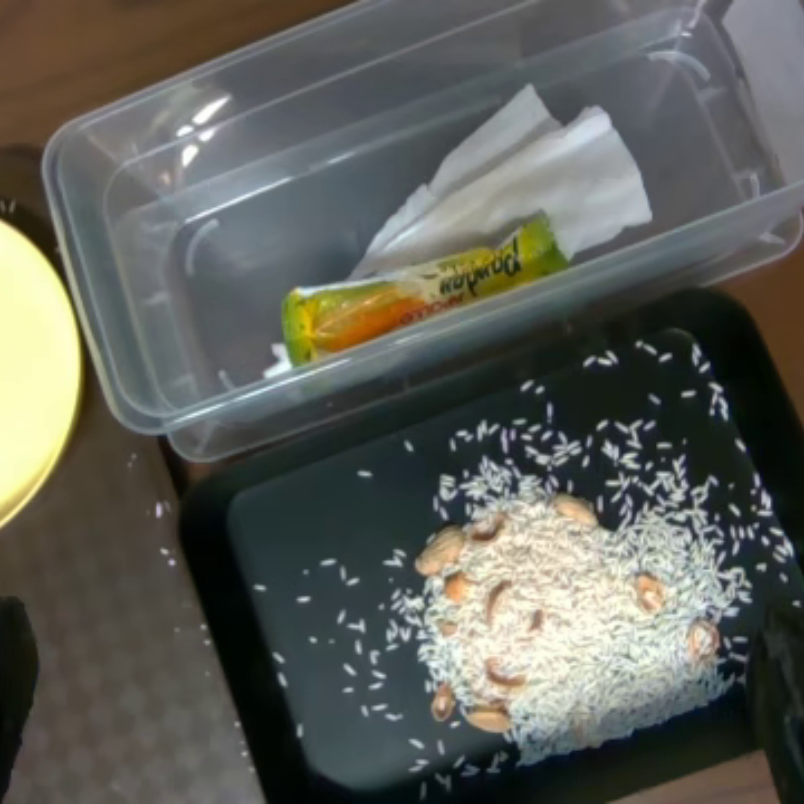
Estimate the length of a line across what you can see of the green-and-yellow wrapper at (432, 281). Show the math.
True size ≈ 13.2 cm
Opposite edges: (284, 331), (555, 241)
Size in the image = √((555 − 284)² + (331 − 241)²) = 286 px
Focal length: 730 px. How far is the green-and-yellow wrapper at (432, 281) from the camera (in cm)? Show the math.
Depth = focal length × true size / size in the image = 730 × 13.2 / 286 = 33.7 cm
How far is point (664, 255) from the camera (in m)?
0.297
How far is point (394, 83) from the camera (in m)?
0.336
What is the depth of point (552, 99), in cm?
36.7
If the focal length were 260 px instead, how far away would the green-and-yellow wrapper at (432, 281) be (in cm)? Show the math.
Depth = focal length × true size / size in the image = 260 × 13.2 / 286 = 12.0 cm
